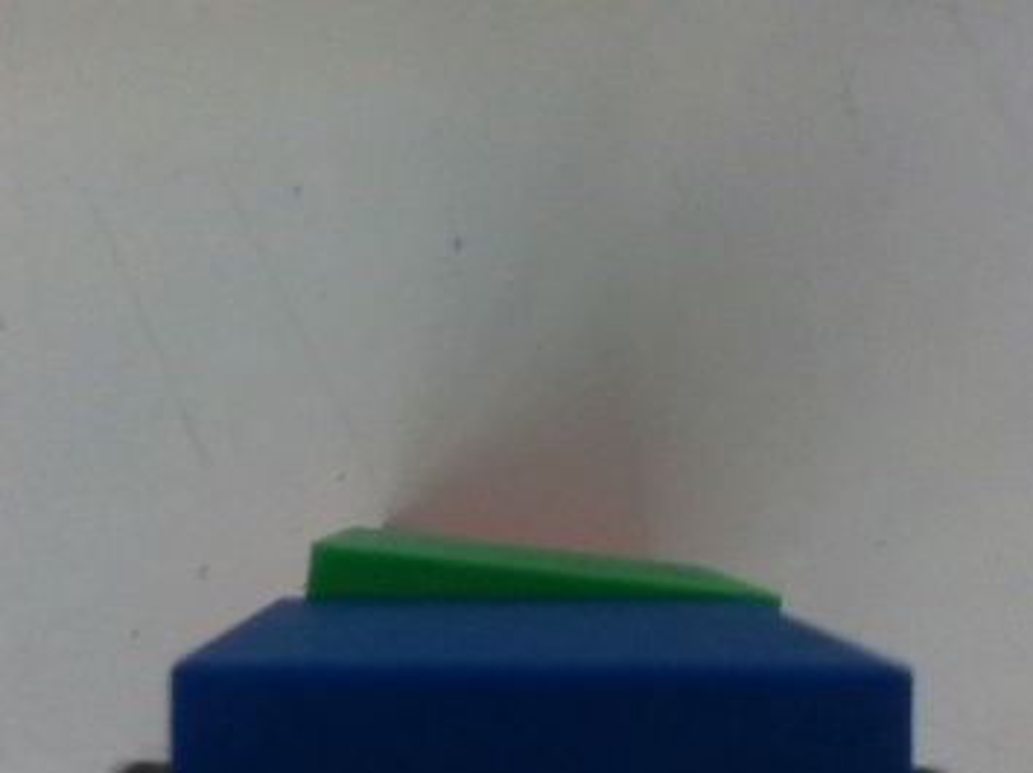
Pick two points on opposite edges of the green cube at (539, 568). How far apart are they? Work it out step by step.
Actual size ~ 7.2 cm
Edge pixels: (311, 565), (722, 572)
Apparent size = sqrt((722 - 311)**2 + (572 - 565)**2) = 411 px
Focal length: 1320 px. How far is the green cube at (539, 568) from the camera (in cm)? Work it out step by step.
Distance from the camera = focal length * actual size / apparent size = 1320 * 7.2 / 411 = 23.1 cm
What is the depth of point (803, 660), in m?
0.122
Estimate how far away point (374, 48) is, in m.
0.235
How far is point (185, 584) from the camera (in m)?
0.231
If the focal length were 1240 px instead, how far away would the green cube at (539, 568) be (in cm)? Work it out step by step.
Distance from the camera = focal length * actual size / apparent size = 1240 * 7.2 / 411 = 21.7 cm
